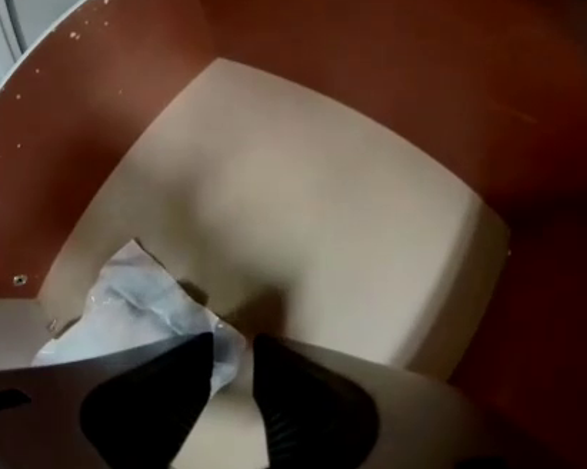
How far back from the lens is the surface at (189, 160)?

0.126 m.

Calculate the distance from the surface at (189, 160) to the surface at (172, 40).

0.097 m.

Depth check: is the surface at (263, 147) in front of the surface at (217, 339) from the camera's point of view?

No.

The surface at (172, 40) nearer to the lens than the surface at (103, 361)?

No.

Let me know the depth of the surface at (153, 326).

0.108 m.

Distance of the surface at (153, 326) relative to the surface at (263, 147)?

0.133 m.

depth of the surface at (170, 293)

0.104 m.

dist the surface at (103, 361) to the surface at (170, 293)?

0.058 m.

